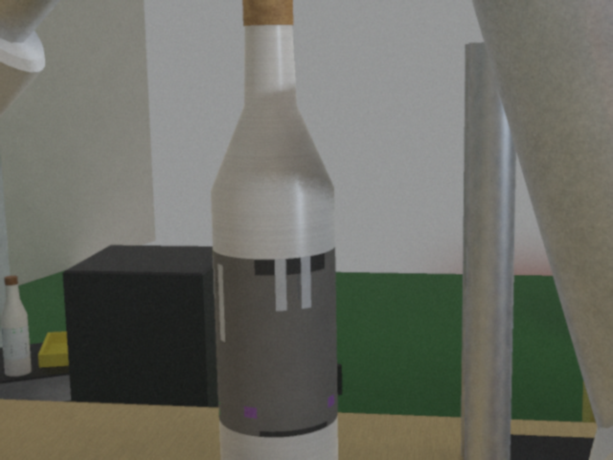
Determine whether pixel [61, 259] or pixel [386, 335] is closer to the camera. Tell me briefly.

Pixel [386, 335] is closest.

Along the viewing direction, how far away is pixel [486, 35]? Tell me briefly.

Its depth is about 23.4 centimetres.

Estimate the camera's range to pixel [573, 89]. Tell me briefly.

It's about 21.3 centimetres away.

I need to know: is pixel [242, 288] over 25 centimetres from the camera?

Yes

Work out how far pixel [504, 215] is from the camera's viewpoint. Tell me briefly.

Maybe 40.7 centimetres.

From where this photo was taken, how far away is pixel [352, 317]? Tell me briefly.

About 426.5 centimetres.

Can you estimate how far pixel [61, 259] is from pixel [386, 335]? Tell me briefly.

Somewhere around 213.8 centimetres.

